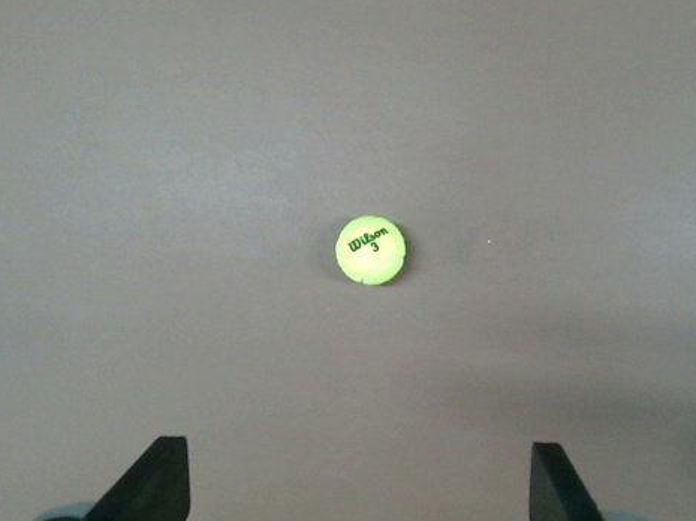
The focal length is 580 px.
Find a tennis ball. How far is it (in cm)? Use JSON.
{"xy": [370, 247], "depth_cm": 55.5}
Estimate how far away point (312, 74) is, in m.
0.617
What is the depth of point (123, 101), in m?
0.626
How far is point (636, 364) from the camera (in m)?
0.608
